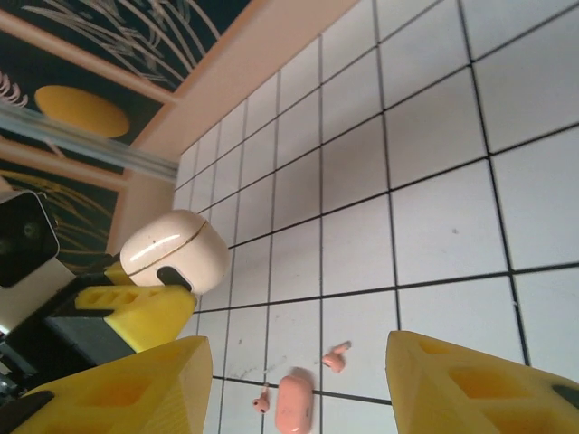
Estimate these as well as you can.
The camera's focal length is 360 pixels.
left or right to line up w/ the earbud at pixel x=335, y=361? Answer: right
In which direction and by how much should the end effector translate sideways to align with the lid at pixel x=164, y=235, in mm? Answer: left 61 mm
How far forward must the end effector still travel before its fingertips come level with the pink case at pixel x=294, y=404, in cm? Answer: 18.0 cm
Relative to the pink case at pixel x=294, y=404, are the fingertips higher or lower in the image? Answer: higher
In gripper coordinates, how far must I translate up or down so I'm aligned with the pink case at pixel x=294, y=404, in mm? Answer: down 267 mm
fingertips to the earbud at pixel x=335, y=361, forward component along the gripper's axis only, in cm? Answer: 19.2 cm
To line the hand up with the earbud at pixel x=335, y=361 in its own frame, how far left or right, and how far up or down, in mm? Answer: right 44 mm and down 216 mm
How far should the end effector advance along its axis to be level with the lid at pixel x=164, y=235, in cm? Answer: 7.8 cm
